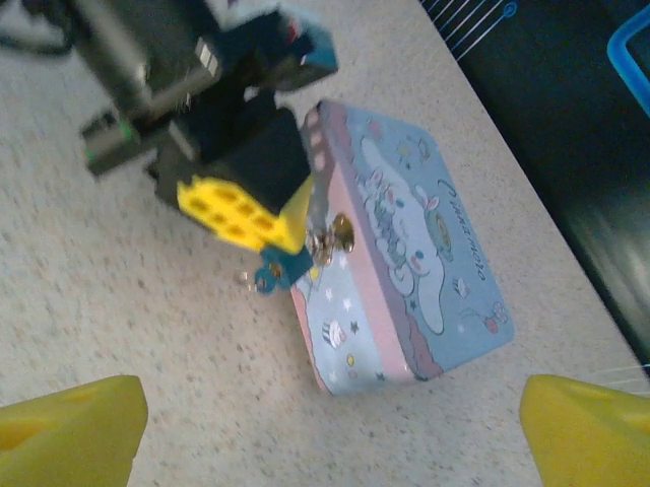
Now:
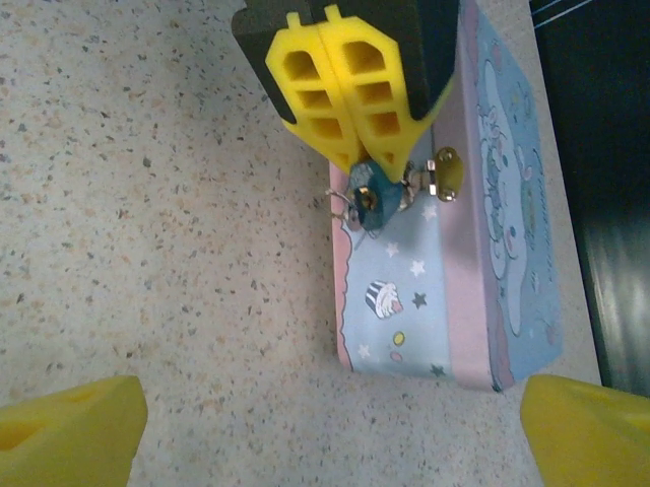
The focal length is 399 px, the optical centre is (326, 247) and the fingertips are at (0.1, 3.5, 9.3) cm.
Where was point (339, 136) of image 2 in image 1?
[247, 235]
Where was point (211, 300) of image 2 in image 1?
[208, 367]
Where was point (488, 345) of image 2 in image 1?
[401, 348]
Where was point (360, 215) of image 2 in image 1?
[270, 283]
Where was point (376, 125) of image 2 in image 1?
[259, 225]
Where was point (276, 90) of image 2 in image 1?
[196, 223]
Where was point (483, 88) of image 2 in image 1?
[362, 160]
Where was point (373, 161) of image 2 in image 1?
[271, 245]
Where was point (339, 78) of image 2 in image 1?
[223, 207]
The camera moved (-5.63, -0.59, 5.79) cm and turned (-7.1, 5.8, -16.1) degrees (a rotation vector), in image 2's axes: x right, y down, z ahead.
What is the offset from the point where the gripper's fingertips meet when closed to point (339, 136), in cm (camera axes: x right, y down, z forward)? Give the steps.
In image 1: (247, 235)
Lens distortion: small
With the camera's turn undone = (247, 235) rotated by (7.1, -5.8, 16.1) degrees = (217, 156)
Disparity in x = 217 - 339 = -122 px
Pixels from centre = 217 - 326 = -109 px
Depth = (focal length · move right - pixels from centre · move ahead) / disparity = (399 · (-5.63) - (-109) · 5.79) / (-122) = (-2246.37 - (-631.11)) / (-122) = -1615.26 / (-122) = 13.2 cm
Right of the camera = (x - centre x) · depth / focal length = (339 - 326) · 13.2 / 399 = 0.4 cm
Down from the camera = (y - centre y) · depth / focal length = (136 - 247) · 13.2 / 399 = -3.7 cm
Offset = (right, down, depth) - fingertips = (0.4, -3.7, 13.2) - (0.1, 3.5, 9.3) = (0.3, -7.2, 3.9) cm
Would closing now pinch that exact spot? no
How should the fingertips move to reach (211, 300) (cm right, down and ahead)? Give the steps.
In image 1: (208, 367)
Lens distortion: small
With the camera's turn undone = (208, 367) rotated by (7.1, -5.8, 16.1) degrees = (144, 276)
Disparity in x = 144 - 211 = -67 px
Pixels from centre = 144 - 326 = -182 px
Depth = (focal length · move right - pixels from centre · move ahead) / disparity = (399 · (-5.63) - (-182) · 5.79) / (-67) = (-2246.37 - (-1053.78)) / (-67) = -1192.59 / (-67) = 17.8 cm
Right of the camera = (x - centre x) · depth / focal length = (211 - 326) · 17.8 / 399 = -5.1 cm
Down from the camera = (y - centre y) · depth / focal length = (300 - 247) · 17.8 / 399 = 2.4 cm
Offset = (right, down, depth) - fingertips = (-5.1, 2.4, 17.8) - (0.1, 3.5, 9.3) = (-5.2, -1.1, 8.5) cm
Would closing now pinch that exact spot? no
